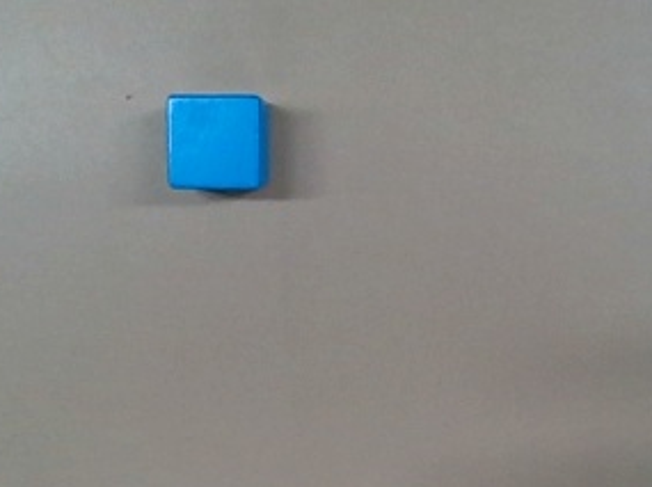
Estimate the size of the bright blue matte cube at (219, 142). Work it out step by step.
Physical size ≈ 5.2 cm
Edges: (168, 142), (266, 142)
Size in pixels = 266 - 168 = 98 px
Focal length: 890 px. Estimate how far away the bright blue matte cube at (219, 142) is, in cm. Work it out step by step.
Distance = focal length × physical size / size in pixels = 890 × 5.2 / 98 = 47.2 cm
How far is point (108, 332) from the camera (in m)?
0.537
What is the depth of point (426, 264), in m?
0.527
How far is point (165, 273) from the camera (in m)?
0.530
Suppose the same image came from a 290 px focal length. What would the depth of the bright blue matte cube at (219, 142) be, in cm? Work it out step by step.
Distance = focal length × physical size / size in pixels = 290 × 5.2 / 98 = 15.4 cm
